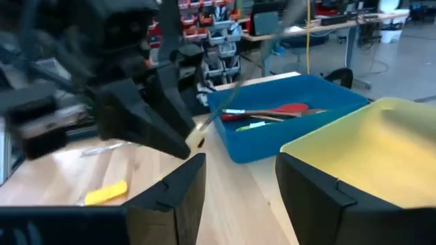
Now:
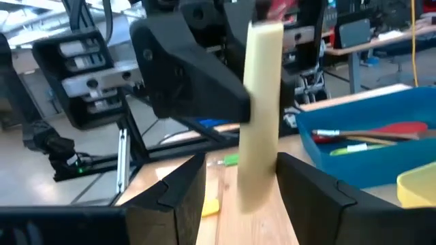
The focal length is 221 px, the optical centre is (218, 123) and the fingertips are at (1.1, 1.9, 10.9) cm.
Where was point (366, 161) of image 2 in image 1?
[261, 135]
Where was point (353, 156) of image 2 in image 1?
[252, 131]
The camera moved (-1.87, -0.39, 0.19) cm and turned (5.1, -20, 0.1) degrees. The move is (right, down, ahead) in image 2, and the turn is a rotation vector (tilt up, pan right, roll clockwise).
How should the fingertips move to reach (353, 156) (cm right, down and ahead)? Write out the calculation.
In image 1: (252, 131)
Lens distortion: small, but there's too little parallax to triangulate reliably
Estimated depth ≈ 29.4 cm
Right of the camera ≈ 18.1 cm
Down from the camera ≈ 4.3 cm
Offset = (right, down, depth) - fingertips = (18.1, 4.3, 29.4) - (1.1, 1.9, 10.9) = (17.0, 2.4, 18.5) cm
Would the fingertips close on that exact spot? no
